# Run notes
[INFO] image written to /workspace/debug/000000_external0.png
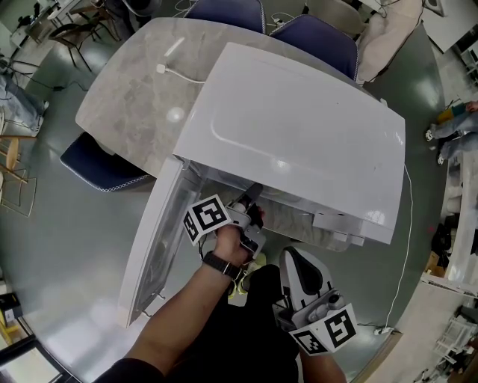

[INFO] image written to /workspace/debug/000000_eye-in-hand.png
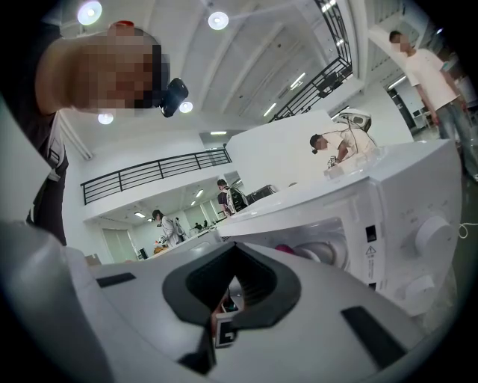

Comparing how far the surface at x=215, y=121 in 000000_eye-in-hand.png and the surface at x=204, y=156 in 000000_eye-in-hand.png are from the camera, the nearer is the surface at x=204, y=156 in 000000_eye-in-hand.png.
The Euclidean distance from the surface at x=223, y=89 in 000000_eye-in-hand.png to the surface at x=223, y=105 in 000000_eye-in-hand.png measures 3.3 feet.
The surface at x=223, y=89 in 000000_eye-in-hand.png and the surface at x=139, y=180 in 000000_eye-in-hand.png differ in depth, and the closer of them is the surface at x=139, y=180 in 000000_eye-in-hand.png.
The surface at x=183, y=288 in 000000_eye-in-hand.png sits 0.2 feet from the camera.
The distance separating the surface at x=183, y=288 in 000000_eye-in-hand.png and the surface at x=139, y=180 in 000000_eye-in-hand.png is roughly 15.9 feet.
